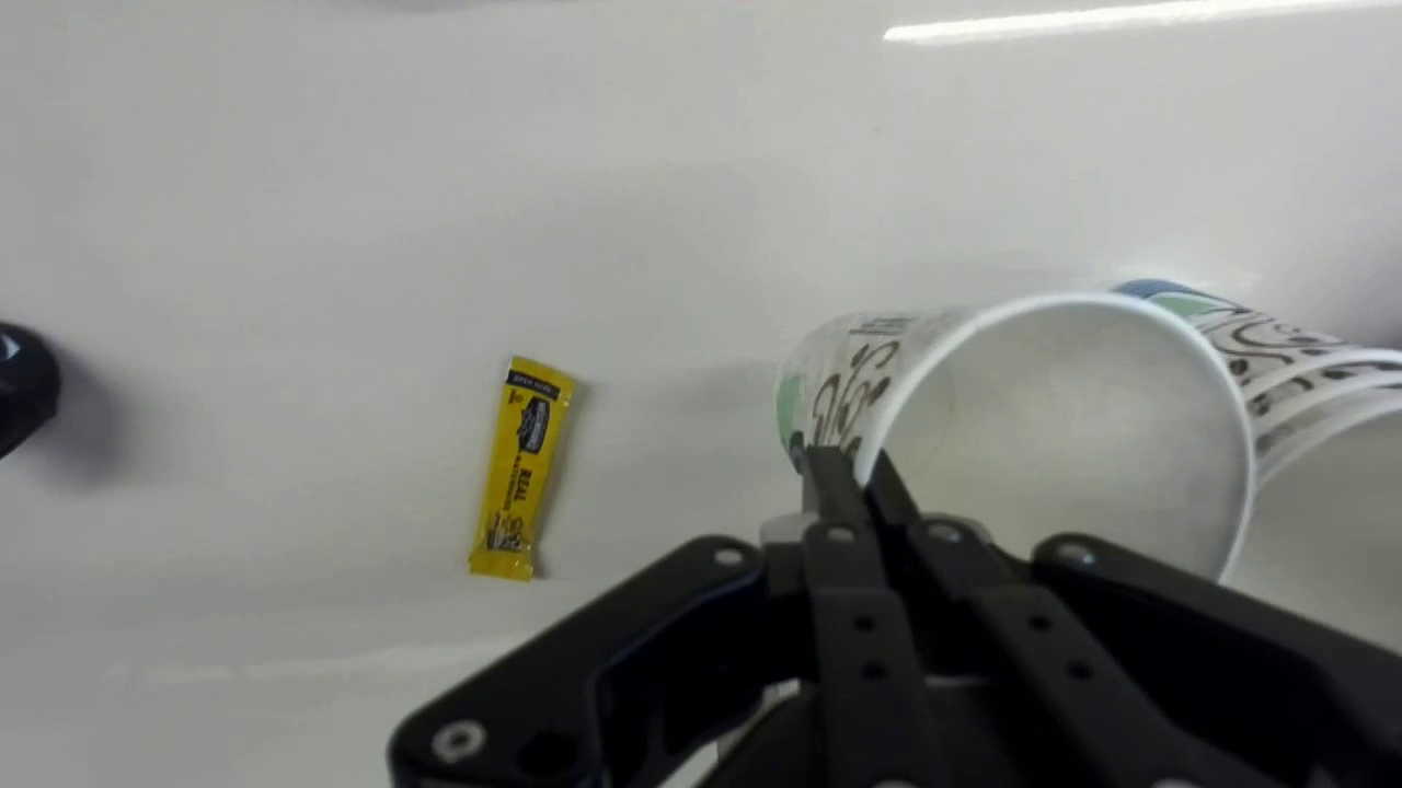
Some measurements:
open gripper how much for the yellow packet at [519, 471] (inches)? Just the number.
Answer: 1.1
